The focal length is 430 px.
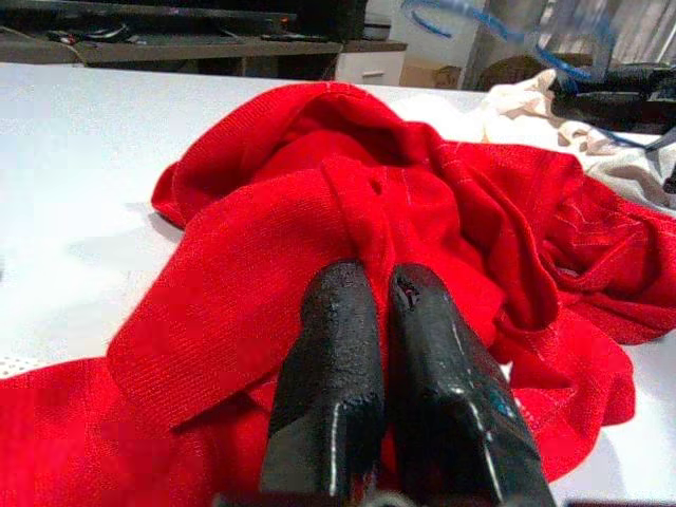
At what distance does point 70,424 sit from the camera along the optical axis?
118 millimetres

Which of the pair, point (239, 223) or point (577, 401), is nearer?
point (239, 223)

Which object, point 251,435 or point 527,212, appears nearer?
point 251,435

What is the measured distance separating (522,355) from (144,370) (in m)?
0.110

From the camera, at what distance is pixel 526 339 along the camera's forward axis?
0.137 metres

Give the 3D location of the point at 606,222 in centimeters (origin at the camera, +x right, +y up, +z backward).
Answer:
(12.1, 1.4, -19.7)

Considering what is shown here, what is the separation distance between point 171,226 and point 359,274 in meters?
0.188

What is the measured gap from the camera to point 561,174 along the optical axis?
6.93 inches

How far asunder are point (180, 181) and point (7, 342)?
0.291 ft

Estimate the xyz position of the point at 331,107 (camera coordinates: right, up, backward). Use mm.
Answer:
(-4, 52, -153)

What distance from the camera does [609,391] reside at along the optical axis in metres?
0.138

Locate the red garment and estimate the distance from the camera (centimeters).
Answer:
[349,202], 9.7 centimeters

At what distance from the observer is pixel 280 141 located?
0.519 ft

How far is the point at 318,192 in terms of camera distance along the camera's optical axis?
0.101 meters

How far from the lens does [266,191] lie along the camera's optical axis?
0.109 metres

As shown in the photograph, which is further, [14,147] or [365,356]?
[14,147]

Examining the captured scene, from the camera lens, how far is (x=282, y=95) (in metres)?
0.155

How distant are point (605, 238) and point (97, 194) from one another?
0.282 m
